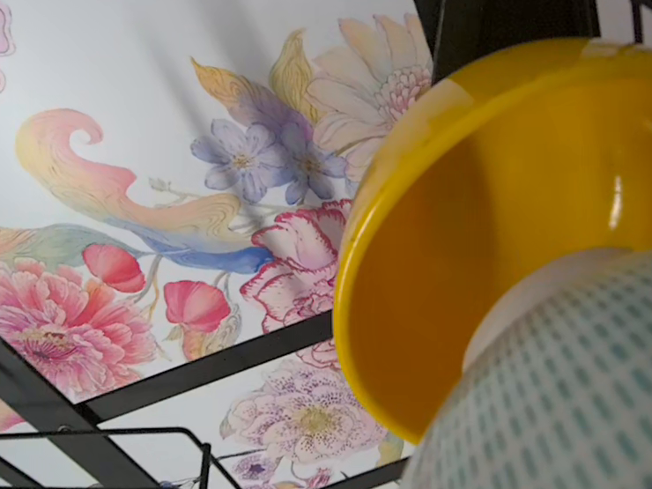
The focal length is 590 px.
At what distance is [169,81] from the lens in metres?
0.30

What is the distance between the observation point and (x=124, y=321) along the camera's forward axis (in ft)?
1.27

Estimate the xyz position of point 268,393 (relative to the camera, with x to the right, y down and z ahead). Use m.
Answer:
(-0.039, 0.100, 0.439)

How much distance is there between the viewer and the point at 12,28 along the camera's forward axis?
11.03 inches

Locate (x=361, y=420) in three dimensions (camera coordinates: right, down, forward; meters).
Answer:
(0.030, 0.128, 0.466)

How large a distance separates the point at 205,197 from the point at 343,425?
0.715 ft

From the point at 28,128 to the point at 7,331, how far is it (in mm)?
136

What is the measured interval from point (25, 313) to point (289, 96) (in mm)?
206

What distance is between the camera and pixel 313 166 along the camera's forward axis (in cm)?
33.0

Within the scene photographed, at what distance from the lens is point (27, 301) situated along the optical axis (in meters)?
0.37

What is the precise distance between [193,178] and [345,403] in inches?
8.19

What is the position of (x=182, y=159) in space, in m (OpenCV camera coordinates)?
(-0.074, -0.043, 0.324)

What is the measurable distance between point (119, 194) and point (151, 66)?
7.3cm

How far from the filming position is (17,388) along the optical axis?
20.9cm

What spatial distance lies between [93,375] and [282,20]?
25.8cm

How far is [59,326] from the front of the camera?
386 millimetres

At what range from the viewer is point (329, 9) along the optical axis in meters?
0.28

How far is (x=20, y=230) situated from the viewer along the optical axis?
34.3 centimetres
